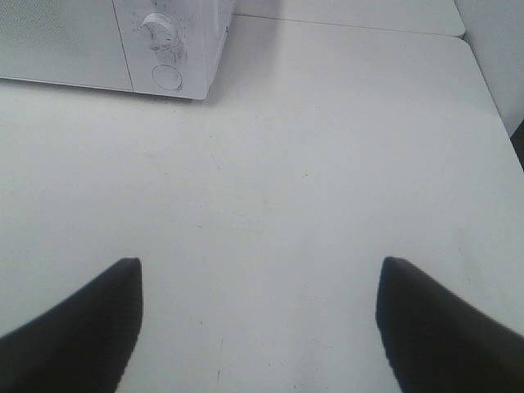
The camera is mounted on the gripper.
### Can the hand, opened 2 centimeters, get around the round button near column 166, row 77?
nope

